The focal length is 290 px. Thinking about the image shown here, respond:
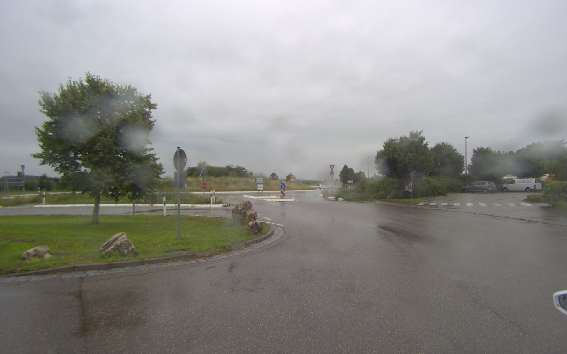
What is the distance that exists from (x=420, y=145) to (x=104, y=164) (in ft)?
84.5

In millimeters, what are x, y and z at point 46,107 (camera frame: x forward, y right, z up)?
(9625, -7930, 2289)

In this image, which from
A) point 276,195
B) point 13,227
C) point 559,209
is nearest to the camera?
point 13,227

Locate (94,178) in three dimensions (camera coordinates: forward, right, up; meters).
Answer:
(10.11, -6.65, 0.02)

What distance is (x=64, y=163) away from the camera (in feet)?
36.3

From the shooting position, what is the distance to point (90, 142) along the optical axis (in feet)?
34.3

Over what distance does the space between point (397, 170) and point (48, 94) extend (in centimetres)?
2680

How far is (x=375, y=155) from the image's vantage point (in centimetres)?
3535

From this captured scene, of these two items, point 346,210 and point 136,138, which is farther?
point 346,210

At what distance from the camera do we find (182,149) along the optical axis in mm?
8098

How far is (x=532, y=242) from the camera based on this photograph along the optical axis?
7.64 meters

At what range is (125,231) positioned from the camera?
9.19m

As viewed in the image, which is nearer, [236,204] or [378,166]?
[236,204]

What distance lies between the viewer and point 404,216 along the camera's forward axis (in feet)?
42.7

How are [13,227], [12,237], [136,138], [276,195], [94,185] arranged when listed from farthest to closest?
[276,195]
[136,138]
[94,185]
[13,227]
[12,237]

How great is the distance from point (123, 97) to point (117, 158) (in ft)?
8.59

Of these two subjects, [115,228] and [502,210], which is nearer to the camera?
[115,228]

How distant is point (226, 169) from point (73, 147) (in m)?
51.4

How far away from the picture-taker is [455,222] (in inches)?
430

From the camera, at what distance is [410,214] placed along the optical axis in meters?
13.6

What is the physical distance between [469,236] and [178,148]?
8.50m

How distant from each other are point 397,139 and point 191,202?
2452cm

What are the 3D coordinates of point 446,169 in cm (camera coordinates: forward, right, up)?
(4417, 2435, 143)
